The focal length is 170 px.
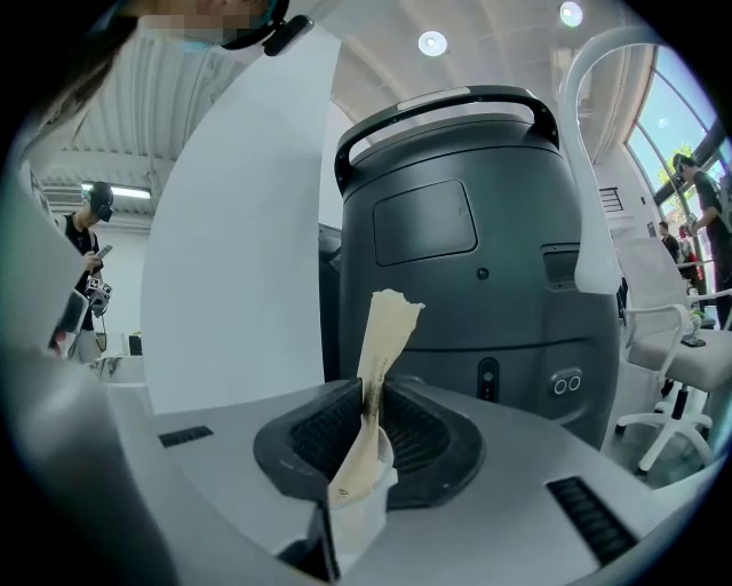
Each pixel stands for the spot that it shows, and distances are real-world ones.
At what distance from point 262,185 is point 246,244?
10.1 centimetres

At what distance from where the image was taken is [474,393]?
0.638 feet

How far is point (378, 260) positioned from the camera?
0.281 meters

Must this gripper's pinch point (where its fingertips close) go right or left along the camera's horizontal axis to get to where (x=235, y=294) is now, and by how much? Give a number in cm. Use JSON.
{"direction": "left", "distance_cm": 16.0}

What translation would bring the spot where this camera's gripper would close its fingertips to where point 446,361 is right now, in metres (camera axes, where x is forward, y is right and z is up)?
(0.110, 0.112, -0.039)

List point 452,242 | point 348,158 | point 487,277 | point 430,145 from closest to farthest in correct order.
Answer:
1. point 487,277
2. point 452,242
3. point 430,145
4. point 348,158

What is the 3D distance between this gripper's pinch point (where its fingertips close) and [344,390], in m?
0.019

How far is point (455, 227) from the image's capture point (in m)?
0.221

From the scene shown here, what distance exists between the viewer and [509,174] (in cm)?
18.9

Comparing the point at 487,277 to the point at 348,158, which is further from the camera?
the point at 348,158

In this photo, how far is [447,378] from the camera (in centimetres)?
21.3

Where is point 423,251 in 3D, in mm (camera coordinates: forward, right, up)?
(242, 79, 63)

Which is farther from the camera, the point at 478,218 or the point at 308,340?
the point at 308,340

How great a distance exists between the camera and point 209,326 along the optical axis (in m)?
0.154

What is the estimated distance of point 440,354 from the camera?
0.221 m

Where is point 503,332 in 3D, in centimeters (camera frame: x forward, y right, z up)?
(18.5, 17.1, -4.9)

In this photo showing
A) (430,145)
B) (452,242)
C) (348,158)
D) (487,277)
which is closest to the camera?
(487,277)

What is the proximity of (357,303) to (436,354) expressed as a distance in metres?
0.152

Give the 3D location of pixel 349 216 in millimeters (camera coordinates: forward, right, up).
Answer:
(338, -42, 161)

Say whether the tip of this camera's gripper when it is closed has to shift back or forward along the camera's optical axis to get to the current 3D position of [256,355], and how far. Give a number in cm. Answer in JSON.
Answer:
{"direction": "forward", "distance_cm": 8.7}

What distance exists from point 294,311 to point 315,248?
4.47 inches

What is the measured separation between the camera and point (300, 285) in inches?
10.11

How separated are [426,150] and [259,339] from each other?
1.338 feet

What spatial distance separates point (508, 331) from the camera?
7.19 inches

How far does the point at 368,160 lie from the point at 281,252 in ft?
0.878

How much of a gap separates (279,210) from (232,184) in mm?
79

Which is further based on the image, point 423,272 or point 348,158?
point 348,158
